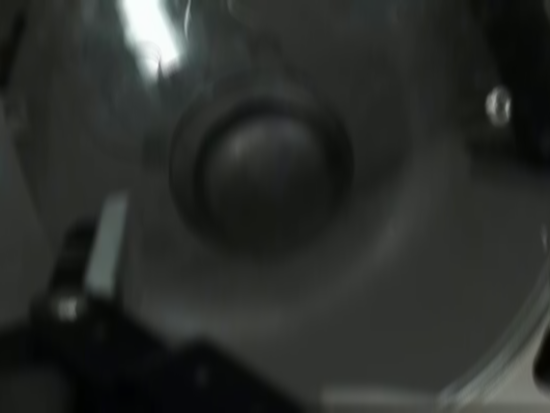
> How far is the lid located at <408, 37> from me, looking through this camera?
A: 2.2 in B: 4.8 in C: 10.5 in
C
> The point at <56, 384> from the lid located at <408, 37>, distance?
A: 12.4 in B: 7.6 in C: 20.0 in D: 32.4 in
B
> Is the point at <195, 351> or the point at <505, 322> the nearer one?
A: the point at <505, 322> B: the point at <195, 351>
B
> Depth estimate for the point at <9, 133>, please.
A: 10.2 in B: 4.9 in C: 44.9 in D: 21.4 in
A
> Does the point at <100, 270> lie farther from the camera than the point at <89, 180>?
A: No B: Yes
A
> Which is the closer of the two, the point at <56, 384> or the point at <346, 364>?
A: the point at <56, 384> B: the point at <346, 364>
A
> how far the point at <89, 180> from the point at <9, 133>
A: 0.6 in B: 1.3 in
B
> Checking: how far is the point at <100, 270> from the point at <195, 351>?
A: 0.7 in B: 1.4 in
B
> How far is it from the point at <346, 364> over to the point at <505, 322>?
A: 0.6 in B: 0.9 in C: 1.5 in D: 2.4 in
D
